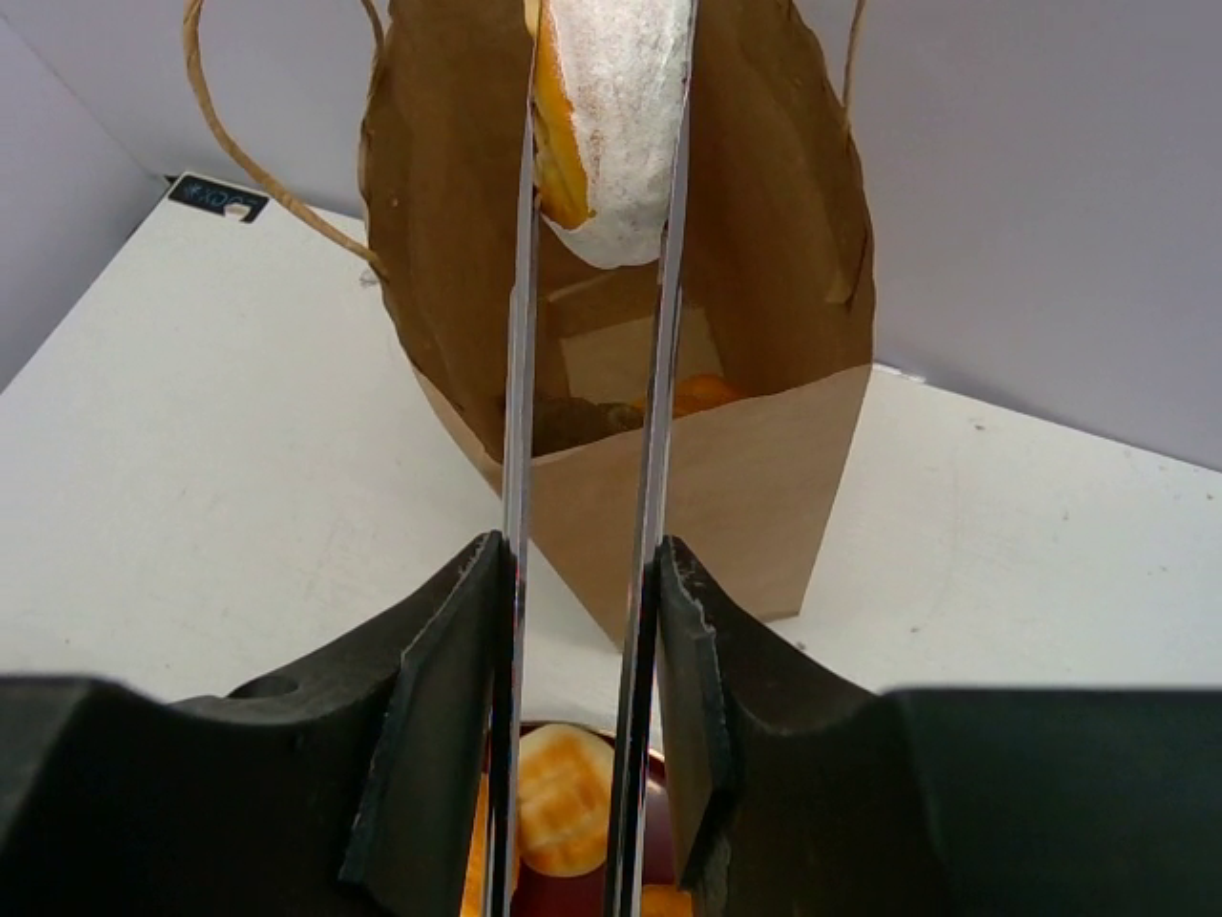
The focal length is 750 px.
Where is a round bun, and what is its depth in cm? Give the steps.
Position in the image: (613, 56)
Opposite edges: (537, 134), (676, 134)
Apparent size = 676 − 537 = 139 px
True size ≈ 2.7 cm
Distance from the camera = focal length × true size / apparent size = 750 × 2.7 / 139 = 14.6 cm
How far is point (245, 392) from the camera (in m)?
0.629
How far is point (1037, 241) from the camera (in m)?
0.416
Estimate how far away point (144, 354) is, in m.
0.661
